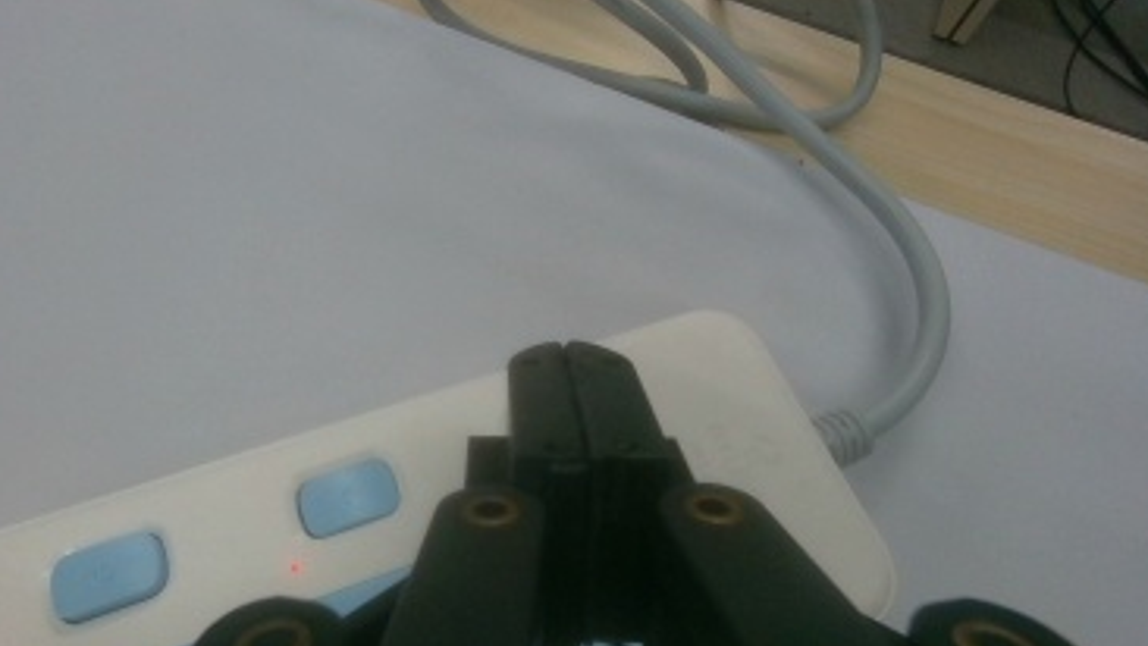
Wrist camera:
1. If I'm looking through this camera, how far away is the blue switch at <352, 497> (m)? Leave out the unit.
0.126
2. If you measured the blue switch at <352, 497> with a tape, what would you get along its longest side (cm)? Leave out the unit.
1.9
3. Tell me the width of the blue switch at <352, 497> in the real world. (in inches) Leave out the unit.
0.4
